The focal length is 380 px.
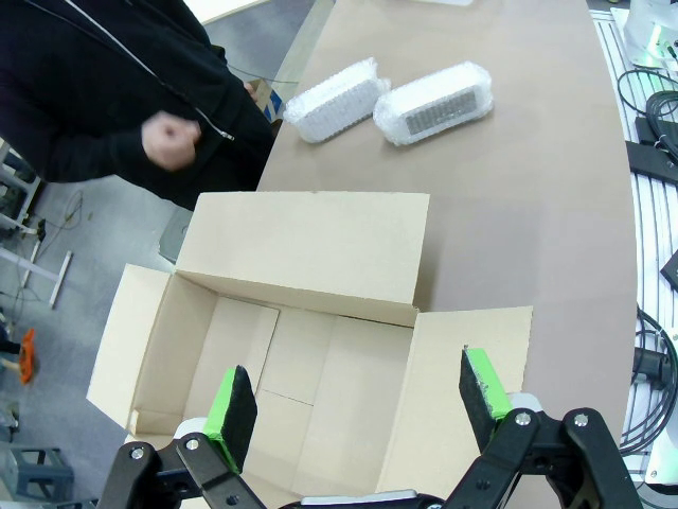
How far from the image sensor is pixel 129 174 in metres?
0.686

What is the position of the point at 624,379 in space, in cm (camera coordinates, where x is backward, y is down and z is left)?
(-33.4, 13.7, -32.6)

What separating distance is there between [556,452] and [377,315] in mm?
363

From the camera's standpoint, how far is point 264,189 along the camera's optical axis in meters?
0.650

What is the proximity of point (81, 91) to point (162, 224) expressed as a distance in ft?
6.049

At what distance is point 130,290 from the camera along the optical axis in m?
0.534

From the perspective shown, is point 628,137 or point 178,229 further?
point 178,229

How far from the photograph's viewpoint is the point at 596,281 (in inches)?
15.23

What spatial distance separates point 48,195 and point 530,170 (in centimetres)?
472.9

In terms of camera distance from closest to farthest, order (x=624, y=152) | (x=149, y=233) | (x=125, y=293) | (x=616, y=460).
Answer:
(x=616, y=460)
(x=624, y=152)
(x=125, y=293)
(x=149, y=233)

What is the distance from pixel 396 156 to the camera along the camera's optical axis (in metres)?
0.565

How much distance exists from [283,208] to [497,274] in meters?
0.276

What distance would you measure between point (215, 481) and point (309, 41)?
2.769 m

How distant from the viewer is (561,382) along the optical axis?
0.365 metres

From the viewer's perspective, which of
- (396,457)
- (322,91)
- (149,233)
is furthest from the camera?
(149,233)

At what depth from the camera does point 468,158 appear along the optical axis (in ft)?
1.692

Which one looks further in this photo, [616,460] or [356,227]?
[356,227]

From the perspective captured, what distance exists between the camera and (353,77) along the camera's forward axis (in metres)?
0.559

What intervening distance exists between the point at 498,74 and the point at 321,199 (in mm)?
386

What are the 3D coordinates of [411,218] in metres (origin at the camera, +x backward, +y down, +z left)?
(-0.391, -0.041, -0.076)

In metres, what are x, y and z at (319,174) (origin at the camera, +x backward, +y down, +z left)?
(-0.611, -0.137, 0.030)

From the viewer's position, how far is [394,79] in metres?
0.630

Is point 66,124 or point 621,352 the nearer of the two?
point 621,352
